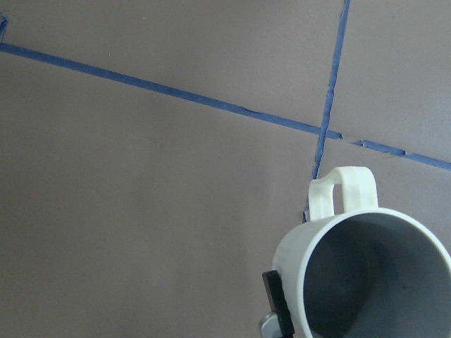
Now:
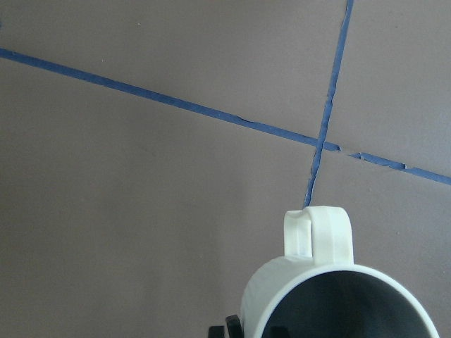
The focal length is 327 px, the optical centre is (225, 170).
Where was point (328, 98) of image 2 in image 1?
[329, 88]
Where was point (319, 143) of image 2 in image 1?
[322, 131]
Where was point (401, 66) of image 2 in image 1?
[399, 55]
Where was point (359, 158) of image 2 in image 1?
[361, 145]
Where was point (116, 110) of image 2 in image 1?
[124, 104]
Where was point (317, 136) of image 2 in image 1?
[320, 125]
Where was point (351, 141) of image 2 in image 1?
[352, 129]
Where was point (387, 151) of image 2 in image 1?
[388, 137]
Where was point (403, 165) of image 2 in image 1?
[403, 151]
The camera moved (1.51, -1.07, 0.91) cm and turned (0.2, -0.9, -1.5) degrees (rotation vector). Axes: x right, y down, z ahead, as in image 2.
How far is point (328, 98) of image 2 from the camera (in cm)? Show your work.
Match in image 1: (329, 88)
Lens distortion: small
Corrected for the turn = (329, 88) rotated by (-0.2, 0.9, 1.5) degrees = (337, 92)
Shift in x = 337 - 328 = 9 px, too small to triangulate
Depth ≈ 42.0 cm
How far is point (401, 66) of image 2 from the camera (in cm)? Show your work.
Match in image 1: (399, 55)
Lens distortion: small
Corrected for the turn = (399, 55) rotated by (-0.2, 0.9, 1.5) degrees = (408, 60)
Shift in x = 408 - 401 = 7 px, too small to triangulate
Depth ≈ 43.9 cm
